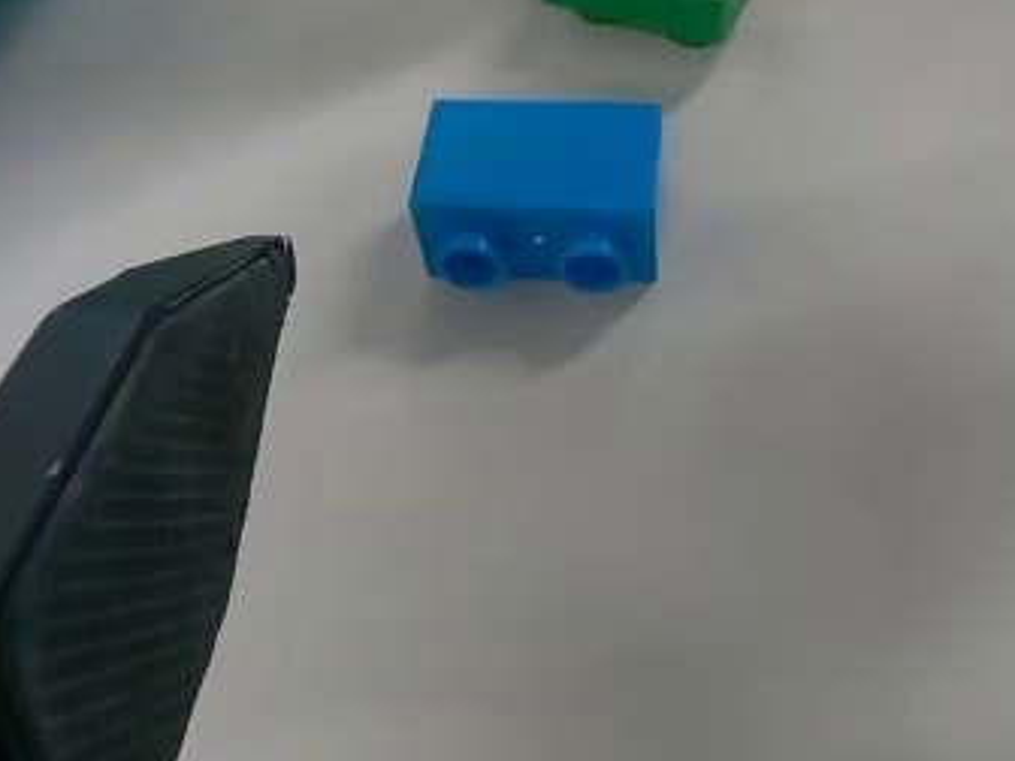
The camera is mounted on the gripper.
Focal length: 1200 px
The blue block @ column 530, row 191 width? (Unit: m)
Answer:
0.03 m.
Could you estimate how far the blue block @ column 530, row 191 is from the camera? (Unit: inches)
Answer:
6 in.
